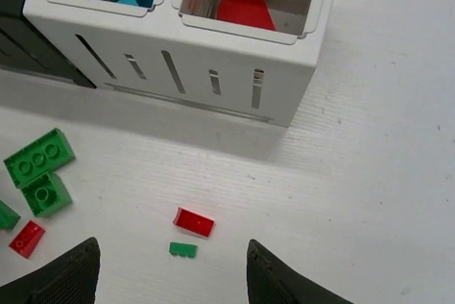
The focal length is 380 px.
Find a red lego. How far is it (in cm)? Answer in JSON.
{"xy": [26, 241], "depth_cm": 35.6}
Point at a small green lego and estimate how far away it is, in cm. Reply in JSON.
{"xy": [2, 215], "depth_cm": 36.4}
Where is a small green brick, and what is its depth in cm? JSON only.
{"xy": [45, 155], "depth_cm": 36.6}
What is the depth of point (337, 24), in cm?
33.8
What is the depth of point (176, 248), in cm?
34.3
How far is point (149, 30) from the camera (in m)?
0.23
